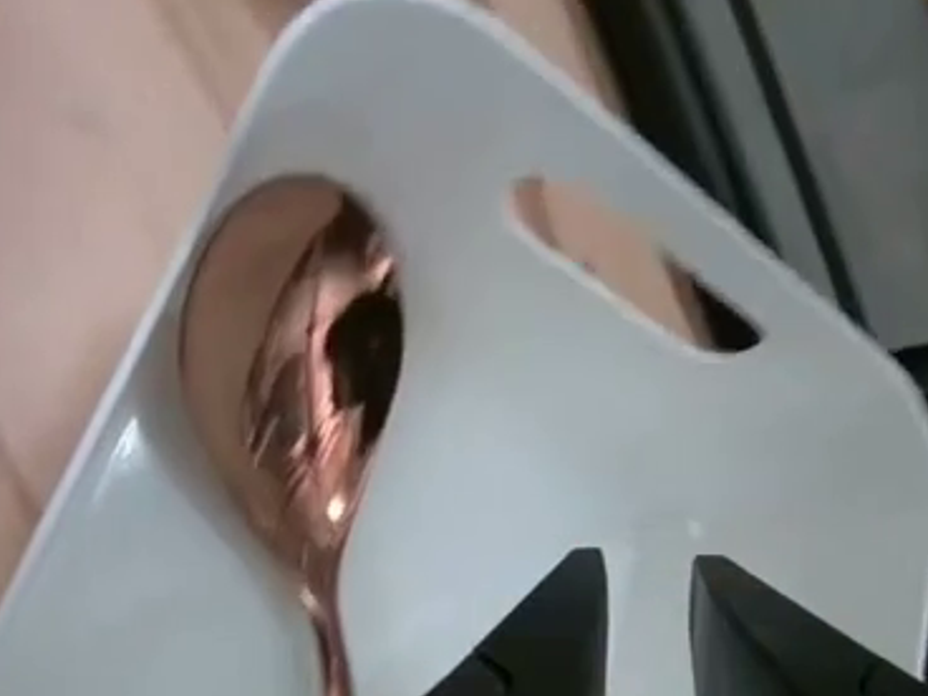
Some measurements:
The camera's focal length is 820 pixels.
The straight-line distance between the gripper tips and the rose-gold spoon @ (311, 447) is 2.7 inches.
